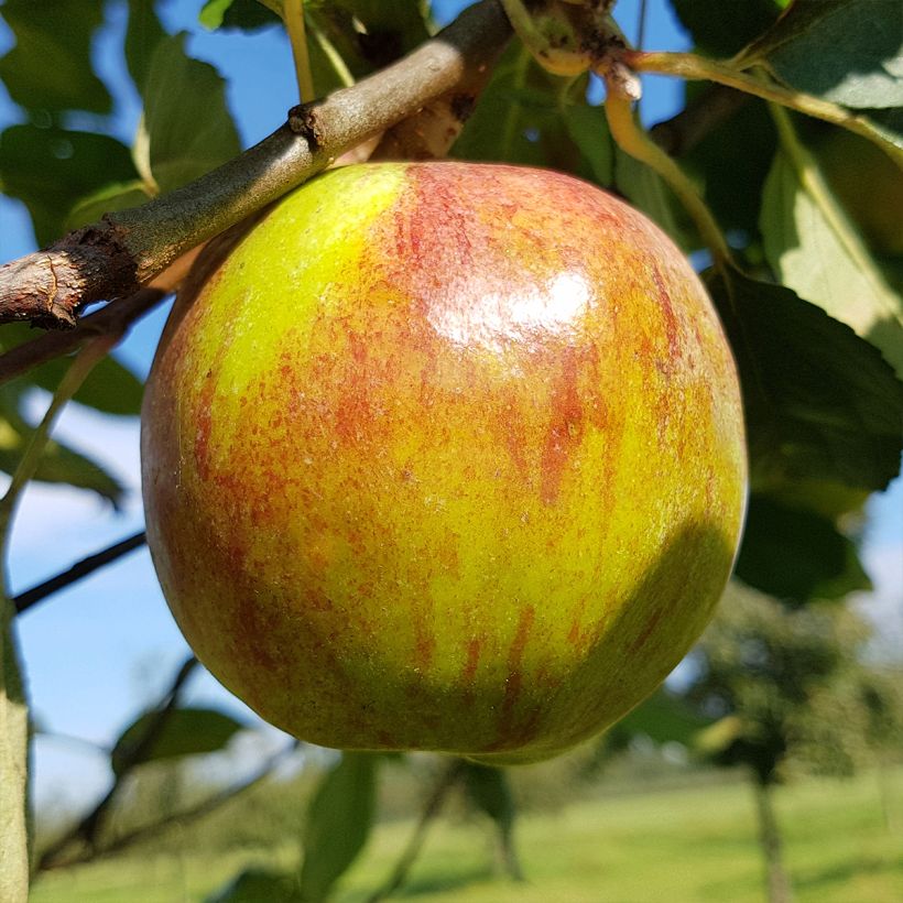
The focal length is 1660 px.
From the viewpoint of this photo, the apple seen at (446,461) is 0.208 m away.
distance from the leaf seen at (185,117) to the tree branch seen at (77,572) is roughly 0.079 m
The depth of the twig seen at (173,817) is 0.390 m.
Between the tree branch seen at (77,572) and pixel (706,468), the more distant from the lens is the tree branch seen at (77,572).
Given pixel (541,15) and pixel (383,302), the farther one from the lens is pixel (541,15).
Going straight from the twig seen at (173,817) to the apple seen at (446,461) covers 0.211 m.
